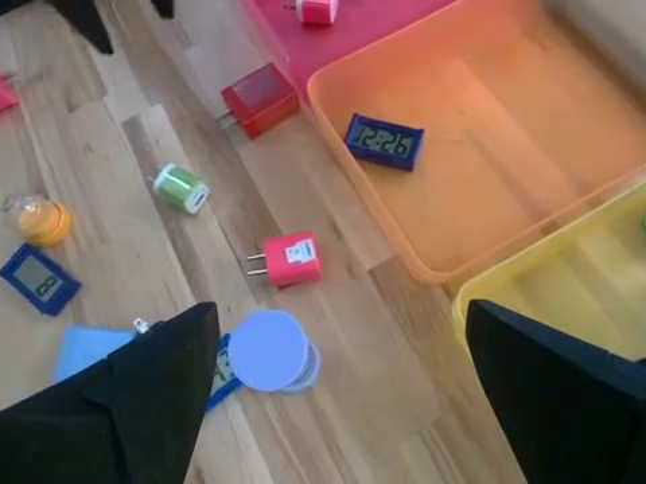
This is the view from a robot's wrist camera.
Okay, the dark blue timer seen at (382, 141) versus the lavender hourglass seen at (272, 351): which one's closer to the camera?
The lavender hourglass.
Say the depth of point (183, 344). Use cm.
Around 8.1 centimeters.
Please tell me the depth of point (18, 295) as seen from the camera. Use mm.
Around 366 millimeters.
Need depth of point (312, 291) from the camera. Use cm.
Around 34.6 centimeters.
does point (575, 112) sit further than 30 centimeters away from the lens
Yep.
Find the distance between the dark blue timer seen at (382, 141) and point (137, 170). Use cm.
Around 22.5 centimeters.
